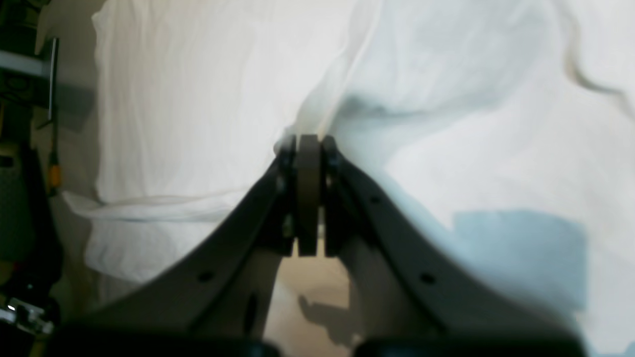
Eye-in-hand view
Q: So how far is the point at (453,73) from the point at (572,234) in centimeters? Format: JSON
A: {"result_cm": 8.2}
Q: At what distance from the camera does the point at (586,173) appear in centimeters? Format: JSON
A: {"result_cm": 10.6}
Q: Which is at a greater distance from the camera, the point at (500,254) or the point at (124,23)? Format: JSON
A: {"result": "point at (124,23)"}
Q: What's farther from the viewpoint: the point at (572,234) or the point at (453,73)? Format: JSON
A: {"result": "point at (453,73)"}
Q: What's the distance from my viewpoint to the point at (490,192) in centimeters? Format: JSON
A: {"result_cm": 12.5}
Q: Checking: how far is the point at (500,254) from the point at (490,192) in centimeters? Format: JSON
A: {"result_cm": 2.7}
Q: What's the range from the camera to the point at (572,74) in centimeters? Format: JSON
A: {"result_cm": 10.9}
